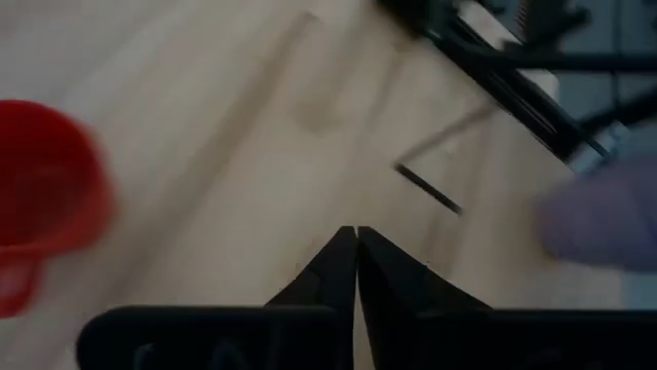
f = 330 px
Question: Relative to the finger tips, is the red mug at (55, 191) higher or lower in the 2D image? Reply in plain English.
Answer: In the 2D image, the red mug at (55, 191) appears higher than the finger tips.

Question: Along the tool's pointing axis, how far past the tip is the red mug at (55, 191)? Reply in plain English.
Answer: Approximately 5.6 in.

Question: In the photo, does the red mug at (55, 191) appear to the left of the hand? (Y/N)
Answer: Y

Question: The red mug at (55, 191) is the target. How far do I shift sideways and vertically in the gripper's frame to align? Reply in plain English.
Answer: You'd move 8.8 in to the left and 1.3 in down.

